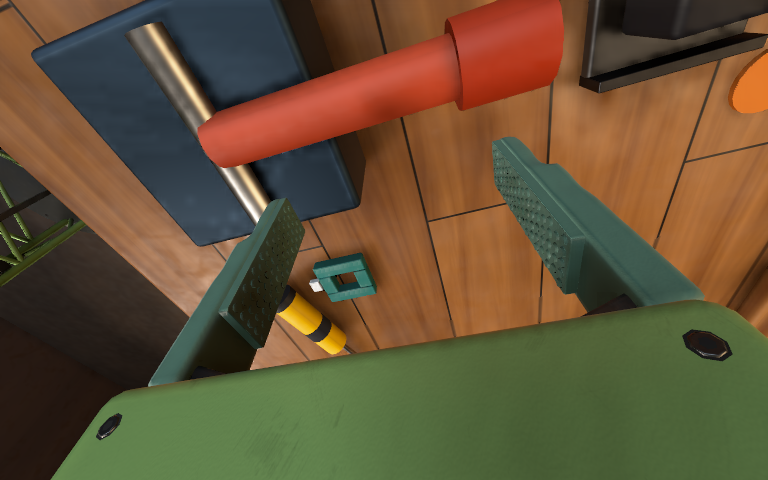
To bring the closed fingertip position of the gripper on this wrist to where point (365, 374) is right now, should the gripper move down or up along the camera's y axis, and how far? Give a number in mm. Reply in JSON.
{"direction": "down", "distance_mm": 46}

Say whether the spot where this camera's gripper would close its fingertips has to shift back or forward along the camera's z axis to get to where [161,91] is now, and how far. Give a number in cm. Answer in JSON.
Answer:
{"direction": "forward", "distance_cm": 2.0}

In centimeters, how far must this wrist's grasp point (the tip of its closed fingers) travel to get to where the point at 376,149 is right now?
13.5

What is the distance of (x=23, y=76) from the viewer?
23.2 centimetres

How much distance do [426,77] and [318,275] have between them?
25.3cm

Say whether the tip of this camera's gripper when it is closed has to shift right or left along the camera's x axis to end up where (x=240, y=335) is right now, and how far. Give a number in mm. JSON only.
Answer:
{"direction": "left", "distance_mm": 50}

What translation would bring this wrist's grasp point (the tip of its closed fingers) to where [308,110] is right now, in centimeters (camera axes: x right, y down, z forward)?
(-4.2, -4.4, 1.2)

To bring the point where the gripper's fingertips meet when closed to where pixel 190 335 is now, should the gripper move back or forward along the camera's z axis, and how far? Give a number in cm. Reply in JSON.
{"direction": "back", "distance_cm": 5.9}

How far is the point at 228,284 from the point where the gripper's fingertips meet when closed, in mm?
81

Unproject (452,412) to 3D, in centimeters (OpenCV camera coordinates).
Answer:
(0.9, 2.3, 3.9)

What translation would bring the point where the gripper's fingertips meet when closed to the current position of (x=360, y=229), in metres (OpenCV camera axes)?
(-0.028, 0.013, 0.177)

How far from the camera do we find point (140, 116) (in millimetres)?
173

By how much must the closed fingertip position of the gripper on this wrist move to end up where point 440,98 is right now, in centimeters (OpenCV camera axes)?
(2.7, -4.9, 1.0)

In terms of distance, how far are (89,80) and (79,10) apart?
100mm

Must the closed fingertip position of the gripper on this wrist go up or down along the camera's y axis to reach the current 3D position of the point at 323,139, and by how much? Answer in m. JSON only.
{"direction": "up", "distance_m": 0.034}

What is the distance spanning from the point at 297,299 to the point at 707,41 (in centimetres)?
42.4

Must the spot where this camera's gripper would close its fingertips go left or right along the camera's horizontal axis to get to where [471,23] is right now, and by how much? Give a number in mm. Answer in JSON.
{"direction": "right", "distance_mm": 38}

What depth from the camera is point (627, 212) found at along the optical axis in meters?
0.305

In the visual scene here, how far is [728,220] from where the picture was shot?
31.1 cm

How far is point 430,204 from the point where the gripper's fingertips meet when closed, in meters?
0.164
